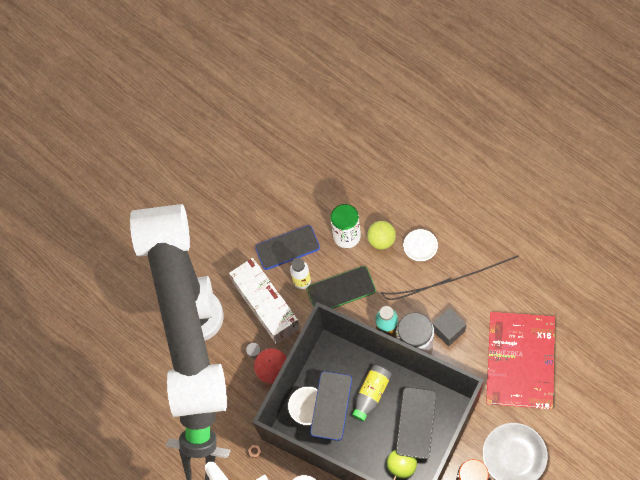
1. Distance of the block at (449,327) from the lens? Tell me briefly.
It's about 2.55 m away.
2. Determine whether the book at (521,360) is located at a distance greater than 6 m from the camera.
no
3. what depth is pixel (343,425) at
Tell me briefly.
Roughly 2.45 m.
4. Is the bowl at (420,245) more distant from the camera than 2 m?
yes
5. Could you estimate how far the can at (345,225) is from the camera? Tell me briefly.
Roughly 2.59 m.
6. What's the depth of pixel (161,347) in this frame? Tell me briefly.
Its depth is about 2.64 m.
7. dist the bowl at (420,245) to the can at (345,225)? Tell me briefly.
Roughly 0.21 m in a straight line.
